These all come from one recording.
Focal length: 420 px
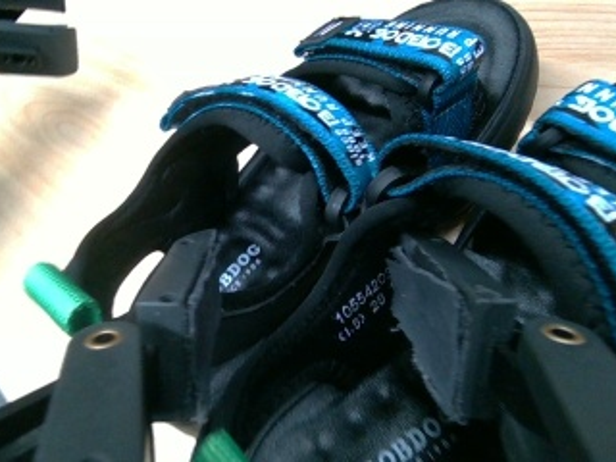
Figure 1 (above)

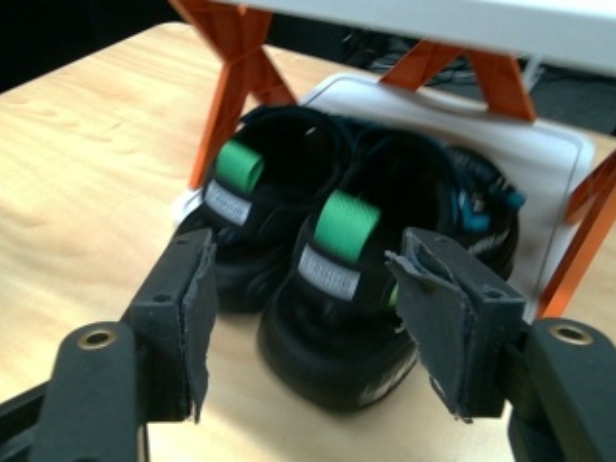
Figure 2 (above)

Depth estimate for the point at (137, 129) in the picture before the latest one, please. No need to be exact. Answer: The camera is 25 cm from the point at (137, 129) in the picture before the latest one.
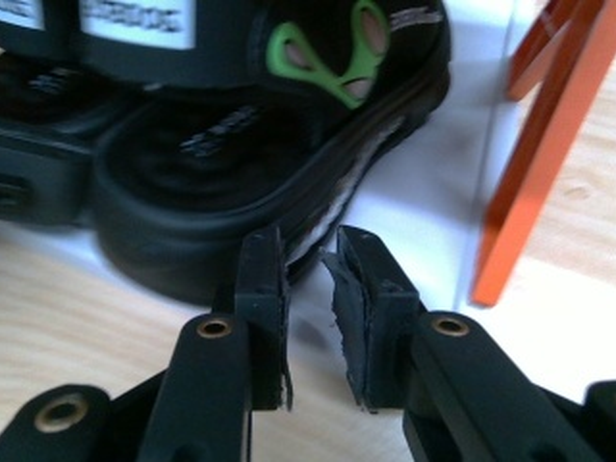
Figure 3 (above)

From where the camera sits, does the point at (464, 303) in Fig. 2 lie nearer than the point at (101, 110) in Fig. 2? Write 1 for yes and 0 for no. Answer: 1
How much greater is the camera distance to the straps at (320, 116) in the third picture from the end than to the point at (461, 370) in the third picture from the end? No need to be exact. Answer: Around 4 cm, I think.
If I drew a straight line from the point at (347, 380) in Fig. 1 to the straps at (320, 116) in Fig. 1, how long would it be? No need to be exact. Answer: 7 cm
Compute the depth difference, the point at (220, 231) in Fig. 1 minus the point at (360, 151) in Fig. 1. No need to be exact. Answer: By about 7 cm.
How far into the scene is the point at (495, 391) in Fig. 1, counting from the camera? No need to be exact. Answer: I'd say 7 cm.
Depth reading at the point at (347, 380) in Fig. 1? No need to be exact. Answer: Roughly 11 cm.
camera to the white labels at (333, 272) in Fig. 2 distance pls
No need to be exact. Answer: 18 cm.
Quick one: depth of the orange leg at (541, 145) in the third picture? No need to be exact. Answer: Its depth is about 11 cm.
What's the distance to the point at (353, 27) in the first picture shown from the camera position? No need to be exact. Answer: 14 cm from the camera.
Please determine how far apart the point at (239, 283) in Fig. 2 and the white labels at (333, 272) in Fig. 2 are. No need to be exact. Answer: Around 5 cm.
